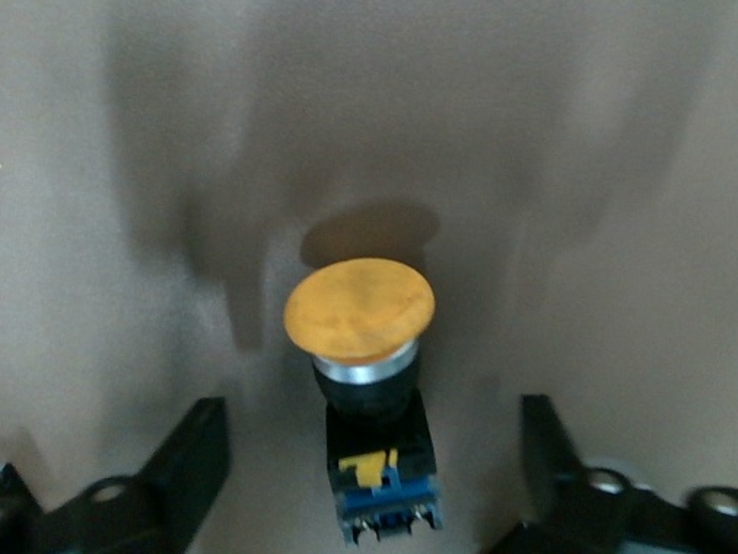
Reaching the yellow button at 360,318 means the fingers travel zero centimetres to the left, three centimetres up and two centimetres back.
